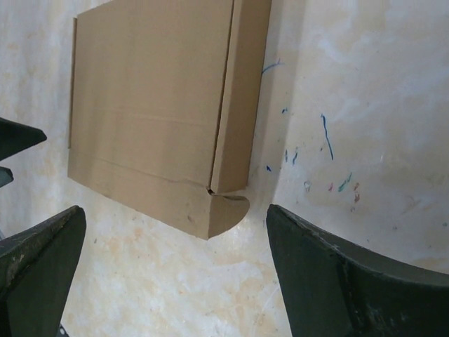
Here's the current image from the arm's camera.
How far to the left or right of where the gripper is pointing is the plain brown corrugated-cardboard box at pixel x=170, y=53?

left 0.5 cm

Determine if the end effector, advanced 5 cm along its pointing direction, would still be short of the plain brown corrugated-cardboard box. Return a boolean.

true

